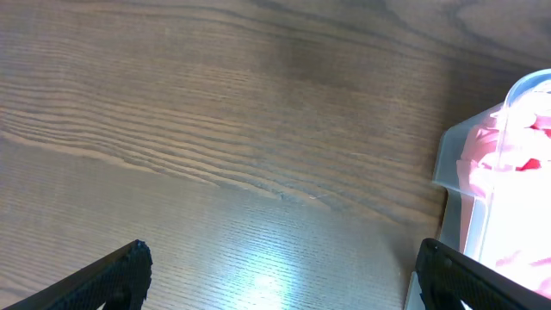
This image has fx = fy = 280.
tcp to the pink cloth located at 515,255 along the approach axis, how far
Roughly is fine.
0.10 m.
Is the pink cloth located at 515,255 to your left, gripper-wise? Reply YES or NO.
NO.
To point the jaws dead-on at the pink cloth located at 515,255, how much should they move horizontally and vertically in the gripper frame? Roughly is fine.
Right 0.20 m / down 0.10 m.
